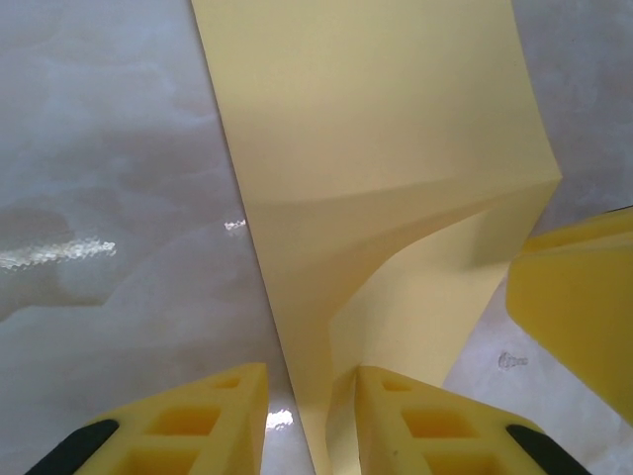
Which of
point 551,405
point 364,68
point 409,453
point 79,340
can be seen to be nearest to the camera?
point 409,453

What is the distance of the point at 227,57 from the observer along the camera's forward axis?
0.105 m

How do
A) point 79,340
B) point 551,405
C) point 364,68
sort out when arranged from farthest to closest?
point 551,405 → point 364,68 → point 79,340

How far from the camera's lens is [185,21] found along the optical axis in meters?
0.101

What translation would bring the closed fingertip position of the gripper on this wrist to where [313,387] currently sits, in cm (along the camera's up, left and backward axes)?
(-1.0, 0.0, -2.3)

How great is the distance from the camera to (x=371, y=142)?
0.120 metres

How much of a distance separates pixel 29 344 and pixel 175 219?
4.5 centimetres

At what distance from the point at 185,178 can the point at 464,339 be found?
0.106 metres

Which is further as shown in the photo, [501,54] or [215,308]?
[501,54]

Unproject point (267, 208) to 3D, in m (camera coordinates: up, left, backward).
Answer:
(0.009, 0.012, -0.110)

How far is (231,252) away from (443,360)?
8.1 cm

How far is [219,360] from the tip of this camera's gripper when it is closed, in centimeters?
2.9

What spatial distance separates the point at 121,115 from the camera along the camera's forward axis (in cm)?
9.6

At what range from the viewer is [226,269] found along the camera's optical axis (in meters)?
0.107

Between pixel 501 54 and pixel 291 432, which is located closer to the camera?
pixel 291 432

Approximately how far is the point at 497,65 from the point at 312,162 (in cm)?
7.9

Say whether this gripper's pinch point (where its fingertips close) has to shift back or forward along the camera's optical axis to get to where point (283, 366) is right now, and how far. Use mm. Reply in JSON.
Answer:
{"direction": "forward", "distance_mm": 20}

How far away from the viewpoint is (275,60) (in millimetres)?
109

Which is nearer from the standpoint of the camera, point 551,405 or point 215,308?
point 215,308

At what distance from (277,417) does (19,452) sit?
6.4 centimetres

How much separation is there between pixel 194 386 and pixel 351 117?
0.085 metres

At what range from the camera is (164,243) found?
101 mm

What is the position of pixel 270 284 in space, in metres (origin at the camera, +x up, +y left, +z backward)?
(-0.012, 0.011, -0.111)

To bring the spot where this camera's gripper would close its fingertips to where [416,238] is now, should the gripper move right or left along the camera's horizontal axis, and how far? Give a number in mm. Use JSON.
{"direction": "right", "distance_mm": 34}

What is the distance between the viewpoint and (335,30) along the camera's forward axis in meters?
0.115

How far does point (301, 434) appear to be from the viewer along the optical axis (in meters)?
0.117

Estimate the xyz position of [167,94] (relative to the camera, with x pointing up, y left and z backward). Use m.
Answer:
(0.038, 0.037, -0.100)
